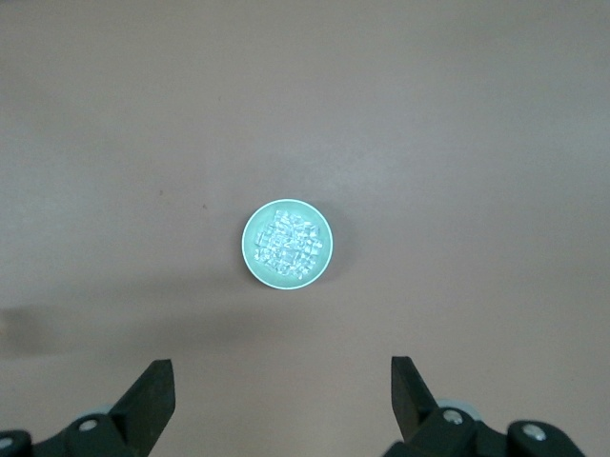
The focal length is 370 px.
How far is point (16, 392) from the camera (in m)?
0.585
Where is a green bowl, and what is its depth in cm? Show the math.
Location: (261, 218)
Opposite edges: (242, 244), (332, 244)
Size in the image = 332 − 242 = 90 px
Physical size ≈ 13.5 cm
Distance from the camera = focal length × physical size / size in the image = 370 × 13.5 / 90 = 55.5 cm
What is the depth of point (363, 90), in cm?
59.2
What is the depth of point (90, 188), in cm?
57.5
